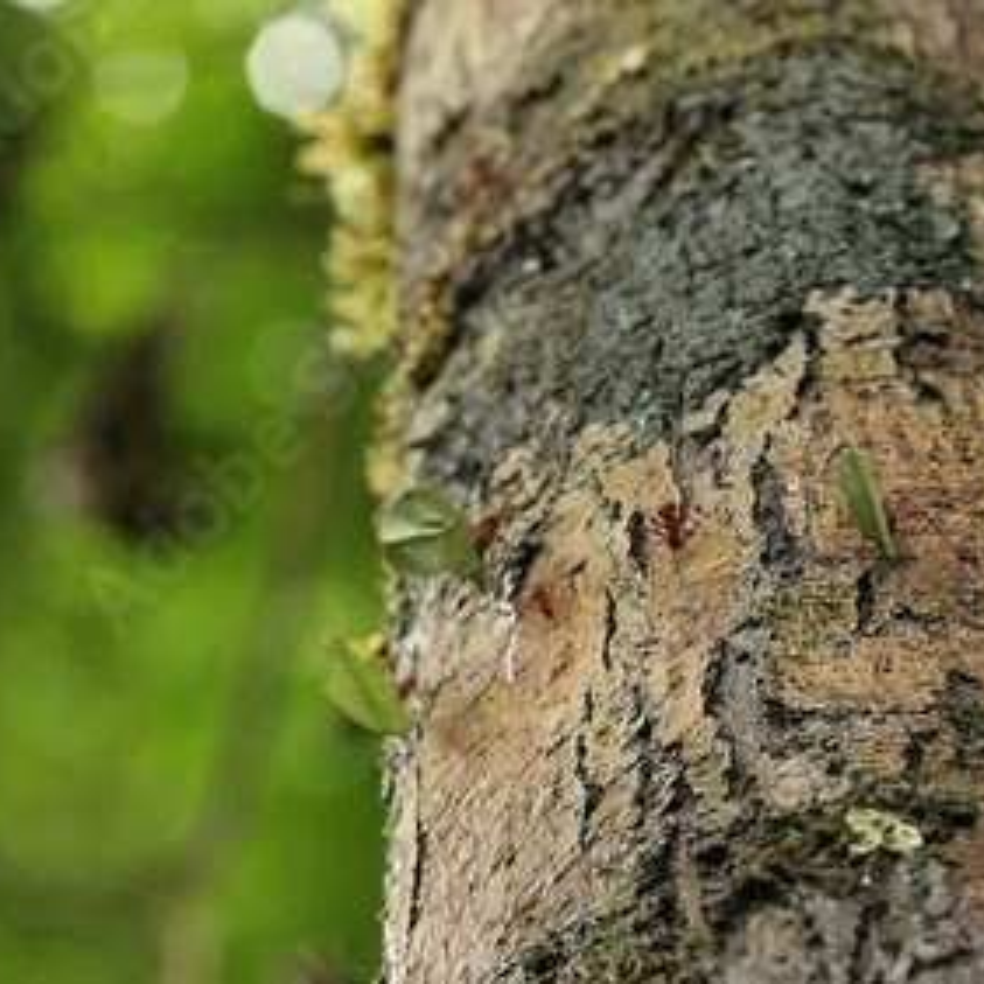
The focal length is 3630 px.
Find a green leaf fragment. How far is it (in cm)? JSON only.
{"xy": [863, 499], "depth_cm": 46.2}
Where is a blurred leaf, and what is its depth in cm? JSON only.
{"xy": [425, 537], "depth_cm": 50.2}
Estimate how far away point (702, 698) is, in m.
0.446
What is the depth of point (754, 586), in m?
0.460
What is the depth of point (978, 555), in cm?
46.2
